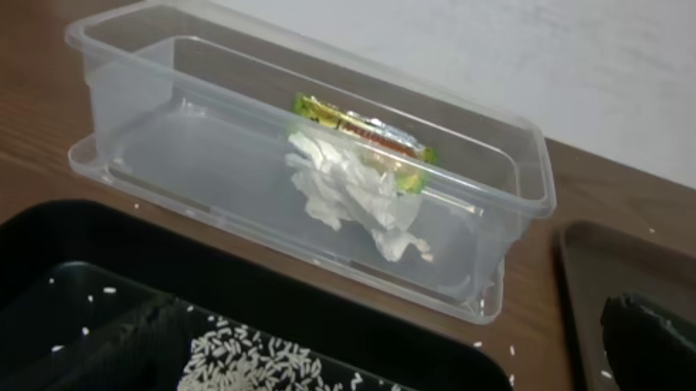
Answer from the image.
Prompt: What depth would a depth sensor at the camera report for the black tray at (71, 241)?
[a] 14.8 in
[b] 6.9 in
[c] 4.7 in
[d] 10.1 in
Response: [d]

Prompt: The black tray at (71, 241), left or right of the fingertips, and how much?
[a] 7.2 in left
[b] 7.2 in right
Response: [a]

